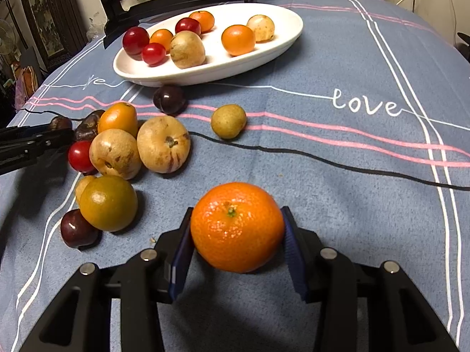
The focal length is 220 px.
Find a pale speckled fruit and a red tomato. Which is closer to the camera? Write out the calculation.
Pale speckled fruit: pixel (229, 118), depth ≈ 15.9 cm
Red tomato: pixel (154, 52), depth ≈ 24.3 cm
Compare the depths: 15.9 < 24.3
Closer to the camera: pale speckled fruit
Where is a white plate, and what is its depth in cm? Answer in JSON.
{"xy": [219, 65], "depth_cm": 17.5}
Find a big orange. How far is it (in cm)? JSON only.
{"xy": [237, 223], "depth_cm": 9.1}
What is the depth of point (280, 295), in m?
0.098
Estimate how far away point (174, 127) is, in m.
0.150
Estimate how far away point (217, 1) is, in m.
0.377
